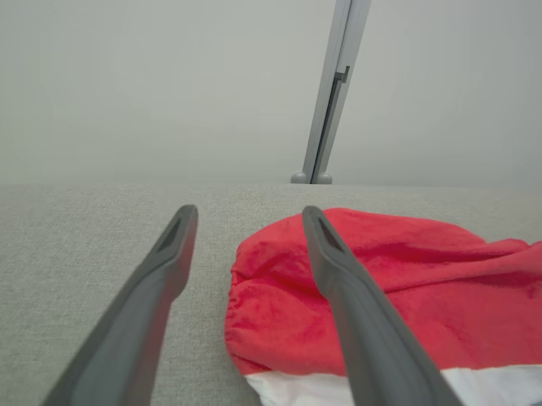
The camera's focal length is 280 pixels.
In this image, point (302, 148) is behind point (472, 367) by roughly 51.8 cm.
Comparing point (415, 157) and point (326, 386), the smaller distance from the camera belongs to point (326, 386).
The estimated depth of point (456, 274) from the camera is 18.8 cm.
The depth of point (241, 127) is 63.2 cm.
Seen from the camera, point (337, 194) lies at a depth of 40.5 cm.
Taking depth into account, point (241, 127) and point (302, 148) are 15.9 cm apart.
